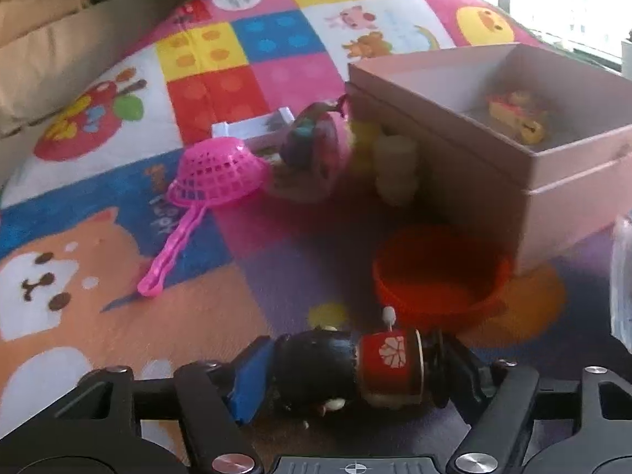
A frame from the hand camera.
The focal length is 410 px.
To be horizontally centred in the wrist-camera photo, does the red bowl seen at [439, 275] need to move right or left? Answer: left
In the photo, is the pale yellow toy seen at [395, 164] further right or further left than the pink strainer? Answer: right
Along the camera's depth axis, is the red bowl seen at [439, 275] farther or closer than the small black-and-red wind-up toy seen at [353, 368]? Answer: farther
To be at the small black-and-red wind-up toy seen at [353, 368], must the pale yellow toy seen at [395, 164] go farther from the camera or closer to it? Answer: closer
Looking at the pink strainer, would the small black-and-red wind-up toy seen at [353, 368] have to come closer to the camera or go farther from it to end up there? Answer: farther
